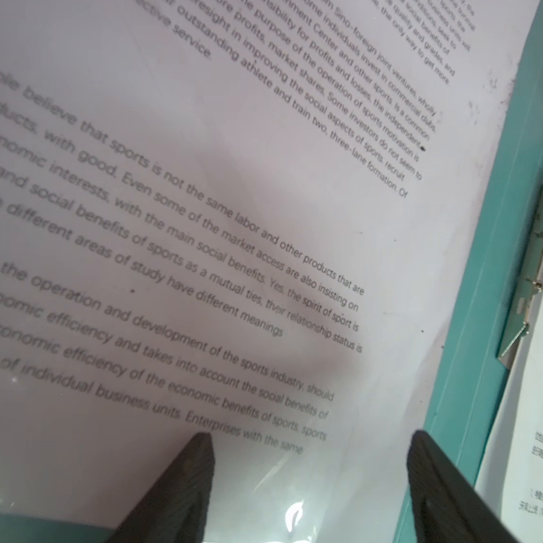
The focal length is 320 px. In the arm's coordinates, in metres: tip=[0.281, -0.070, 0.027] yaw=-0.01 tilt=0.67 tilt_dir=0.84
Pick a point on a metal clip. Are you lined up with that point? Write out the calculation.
Metal clip: at (542, 240)
Going straight down, the gripper lands at: (279, 433)
Gap right in the image ≈ 0.145 m
Gap up in the image ≈ 0.067 m
Image right, in the arm's axes = (cos(yaw), sin(yaw)) = (cos(-0.01), sin(-0.01)) = (1.000, -0.010)
Image up, in the arm's axes = (-sin(yaw), cos(yaw)) = (0.010, 1.000)
Move = gap right * image right + gap up * image up = 0.145 * (1.000, -0.010) + 0.067 * (0.010, 1.000) = (0.146, 0.066) m
New position = tip + move = (0.281, -0.070) + (0.146, 0.066) = (0.427, -0.004) m
Length of the move = sqrt(0.146^2 + 0.066^2) = 0.160 m
Lined up (within 0.02 m)? 0.160 >= 0.02, so no
